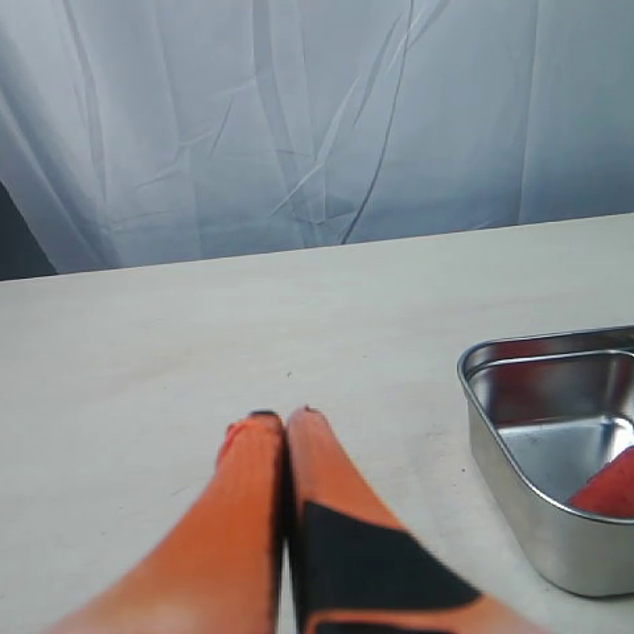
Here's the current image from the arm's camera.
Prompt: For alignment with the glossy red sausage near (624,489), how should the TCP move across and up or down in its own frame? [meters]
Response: Right by 0.180 m, then down by 0.148 m.

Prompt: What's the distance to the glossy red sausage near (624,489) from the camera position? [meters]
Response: 0.344 m.

